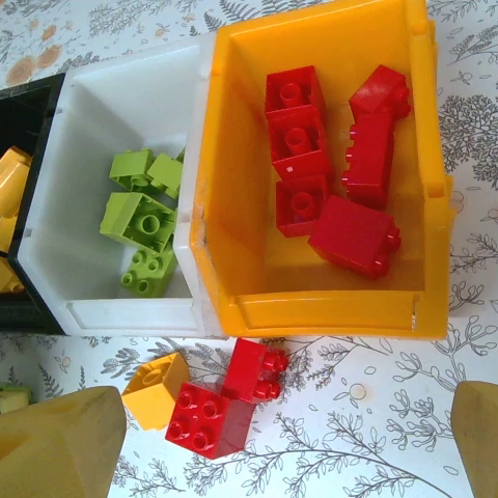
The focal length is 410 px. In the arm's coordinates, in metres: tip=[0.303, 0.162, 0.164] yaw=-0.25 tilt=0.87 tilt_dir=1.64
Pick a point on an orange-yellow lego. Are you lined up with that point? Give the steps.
Orange-yellow lego: at (149, 394)
Where the gripper would land if lowered vertically: (380, 404)
Offset right in the picture ≈ -0.131 m
Offset up in the picture ≈ 0.008 m
Picture right, in the arm's axes = (cos(yaw), sin(yaw)) = (cos(-0.25), sin(-0.25)) = (0.969, -0.247)
Picture up, in the arm's axes = (-sin(yaw), cos(yaw)) = (0.247, 0.969)
Move = offset right × picture right + offset up × picture up = -0.131 × (0.969, -0.247) + 0.008 × (0.247, 0.969) = (-0.125, 0.040) m
Target = tip + move = (0.303, 0.162) + (-0.125, 0.040) = (0.178, 0.202) m
Length of the move = √((-0.125)² + 0.040²) = 0.131 m
Lined up (within 0.02 m)? 0.131 ≥ 0.02, so no
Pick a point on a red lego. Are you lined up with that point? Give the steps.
Red lego: at (355, 236)
Where the gripper would land if lowered vertically: (380, 404)
Offset right in the picture ≈ 0.001 m
Offset up in the picture ≈ 0.086 m
Picture right, in the arm's axes = (cos(yaw), sin(yaw)) = (cos(-0.25), sin(-0.25)) = (0.969, -0.247)
Picture up, in the arm's axes = (-sin(yaw), cos(yaw)) = (0.247, 0.969)
Move = offset right × picture right + offset up × picture up = 0.001 × (0.969, -0.247) + 0.086 × (0.247, 0.969) = (0.022, 0.083) m
Target = tip + move = (0.303, 0.162) + (0.022, 0.083) = (0.325, 0.245) m
Length of the move = √(0.022² + 0.083²) = 0.086 m
Lined up (within 0.02 m)? 0.086 ≥ 0.02, so no
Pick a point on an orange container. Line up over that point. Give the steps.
Orange container: at (270, 284)
Where the gripper would land if lowered vertically: (380, 404)
Offset right in the picture ≈ -0.061 m
Offset up in the picture ≈ 0.074 m
Picture right, in the arm's axes = (cos(yaw), sin(yaw)) = (cos(-0.25), sin(-0.25)) = (0.969, -0.247)
Picture up, in the arm's axes = (-sin(yaw), cos(yaw)) = (0.247, 0.969)
Move = offset right × picture right + offset up × picture up = -0.061 × (0.969, -0.247) + 0.074 × (0.247, 0.969) = (-0.041, 0.087) m
Target = tip + move = (0.303, 0.162) + (-0.041, 0.087) = (0.262, 0.249) m
Length of the move = √((-0.041)² + 0.087²) = 0.096 m
Lined up before moving (within 0.02 m)? 0.096 ≥ 0.02, so no
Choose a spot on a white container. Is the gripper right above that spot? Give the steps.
White container: at (136, 101)
Where the gripper would land if lowered vertically: (380, 404)
Offset right in the picture ≈ -0.147 m
Offset up in the picture ≈ 0.211 m
Picture right, in the arm's axes = (cos(yaw), sin(yaw)) = (cos(-0.25), sin(-0.25)) = (0.969, -0.247)
Picture up, in the arm's axes = (-sin(yaw), cos(yaw)) = (0.247, 0.969)
Move = offset right × picture right + offset up × picture up = -0.147 × (0.969, -0.247) + 0.211 × (0.247, 0.969) = (-0.090, 0.241) m
Target = tip + move = (0.303, 0.162) + (-0.090, 0.241) = (0.213, 0.403) m
Length of the move = √((-0.090)² + 0.241²) = 0.257 m
Lined up (within 0.02 m)? 0.257 ≥ 0.02, so no
